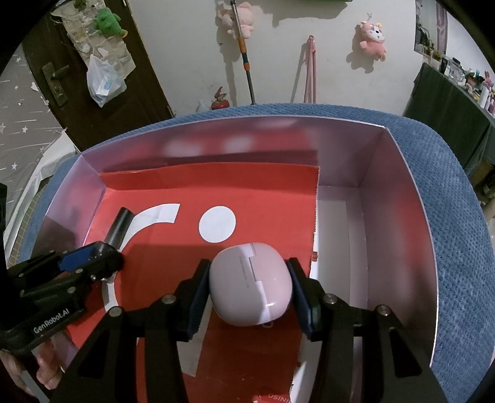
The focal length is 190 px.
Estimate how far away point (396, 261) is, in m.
0.079
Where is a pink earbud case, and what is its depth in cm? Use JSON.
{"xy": [251, 284], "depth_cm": 8.8}
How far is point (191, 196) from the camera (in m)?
0.172
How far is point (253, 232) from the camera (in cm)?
14.3
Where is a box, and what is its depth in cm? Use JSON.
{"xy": [402, 198], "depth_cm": 7.7}
